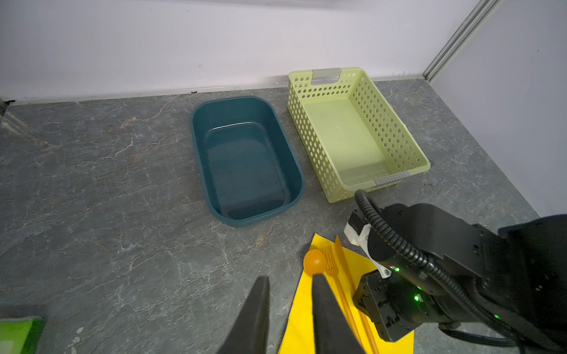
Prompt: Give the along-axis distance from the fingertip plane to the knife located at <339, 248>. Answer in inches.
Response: The approach-axis offset between the TCP and the knife located at <339, 248> is 8.2 in.

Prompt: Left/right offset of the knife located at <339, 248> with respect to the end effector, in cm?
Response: Relative to the jaws, the side-to-side position of the knife located at <339, 248> is 9.9 cm to the right.

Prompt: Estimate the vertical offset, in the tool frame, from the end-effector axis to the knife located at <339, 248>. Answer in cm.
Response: The TCP, moving up or down in the gripper frame to center on the knife located at <339, 248>, needs to go 19.1 cm down.

